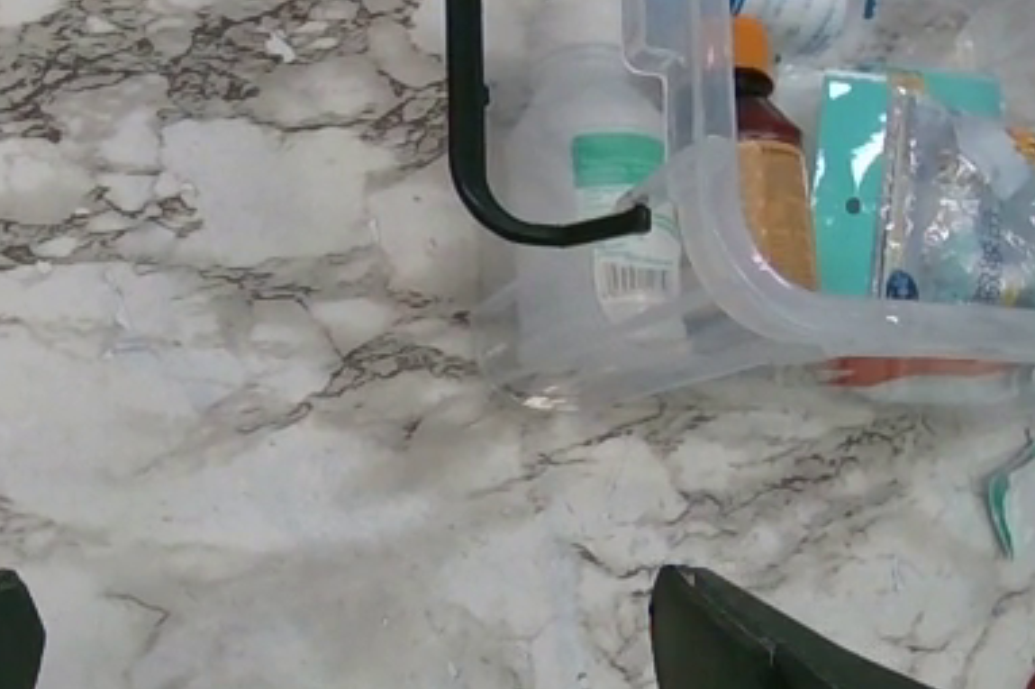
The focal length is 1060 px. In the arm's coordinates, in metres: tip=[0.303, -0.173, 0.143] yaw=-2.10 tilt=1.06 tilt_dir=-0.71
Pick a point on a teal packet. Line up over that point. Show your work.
Teal packet: pixel (855, 95)
Going straight down, the gripper lands at: (208, 609)
Error right in the image ≈ 0.181 m
Error up in the image ≈ 0.149 m
Image right, in the arm's axes = (cos(yaw), sin(yaw)) = (cos(-2.10), sin(-2.10)) = (-0.505, -0.863)
Image up, in the arm's axes = (-sin(yaw), cos(yaw)) = (0.863, -0.505)
Move = error right * image right + error up * image up = 0.181 * (-0.505, -0.863) + 0.149 * (0.863, -0.505) = (0.037, -0.231) m
Goal = tip + move = (0.303, -0.173) + (0.037, -0.231) = (0.340, -0.404) m
Distance to move = sqrt(0.037^2 + (-0.231)^2) = 0.234 m
Already lined up (within 0.02 m)? 0.234 >= 0.02, so no
